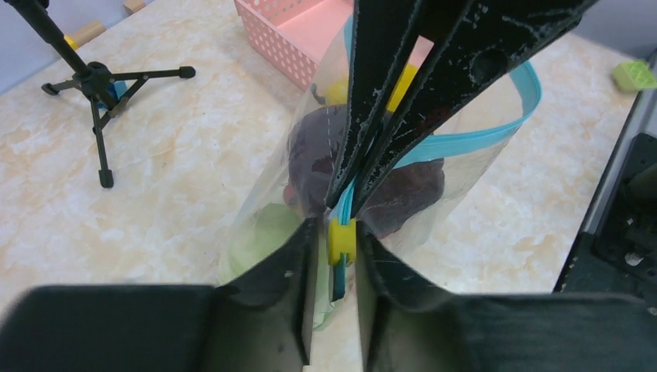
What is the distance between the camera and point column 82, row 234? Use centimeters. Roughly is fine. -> 37 cm
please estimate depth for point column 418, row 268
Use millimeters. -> 356 mm
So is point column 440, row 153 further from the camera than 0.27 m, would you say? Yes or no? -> no
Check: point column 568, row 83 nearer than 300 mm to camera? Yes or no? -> no
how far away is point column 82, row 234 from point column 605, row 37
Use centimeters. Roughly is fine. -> 82 cm
